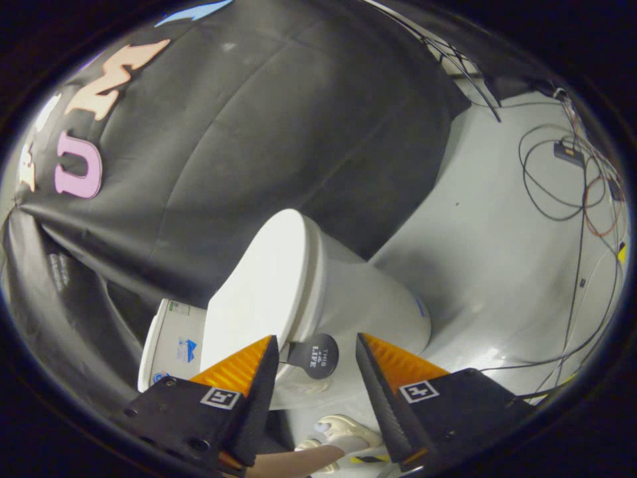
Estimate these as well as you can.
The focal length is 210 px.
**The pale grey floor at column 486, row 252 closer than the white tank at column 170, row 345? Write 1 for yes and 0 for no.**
1

